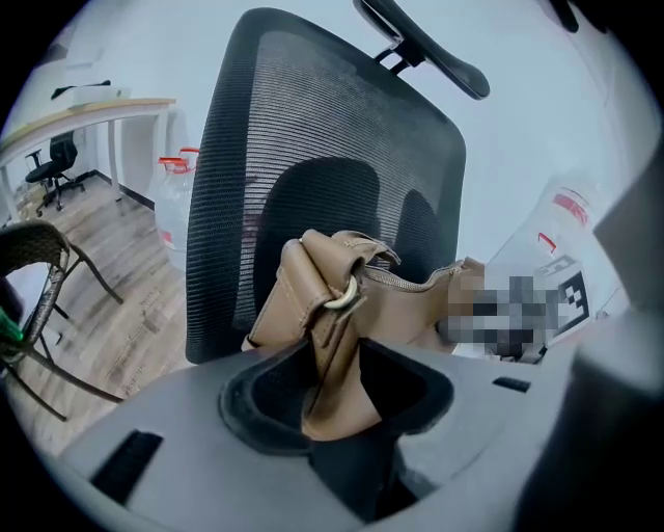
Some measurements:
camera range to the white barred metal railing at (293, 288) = Not in view
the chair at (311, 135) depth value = 13.1 cm
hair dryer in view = 0
